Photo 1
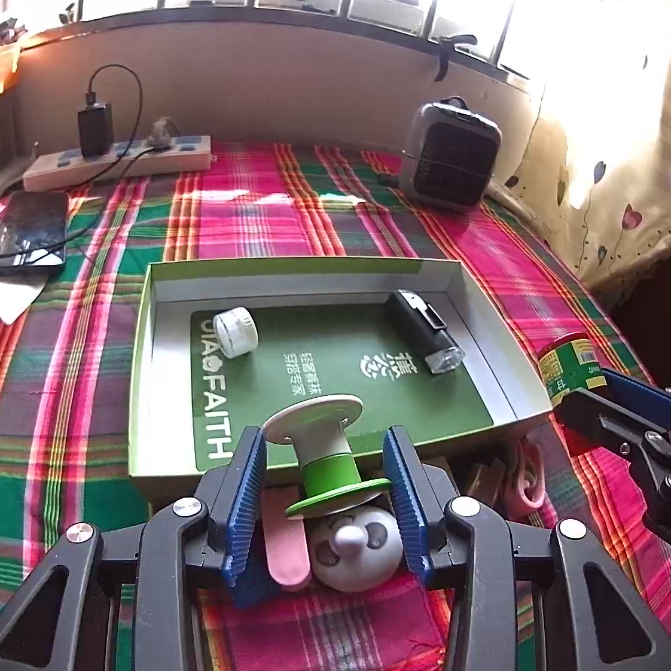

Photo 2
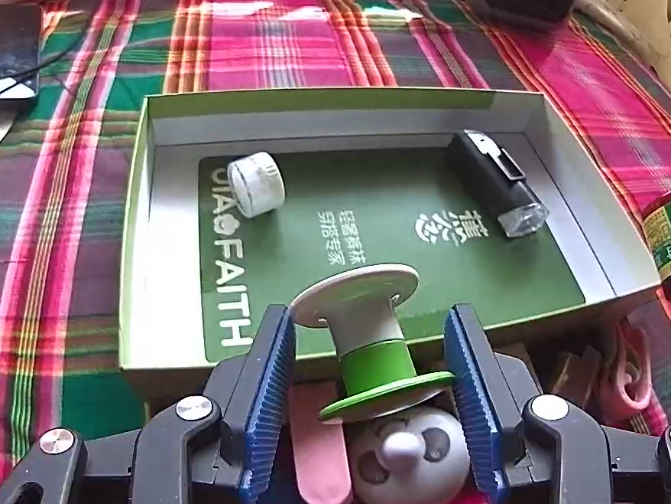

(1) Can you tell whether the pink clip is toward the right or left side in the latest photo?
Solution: Right
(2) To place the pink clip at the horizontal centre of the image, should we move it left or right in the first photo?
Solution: Left
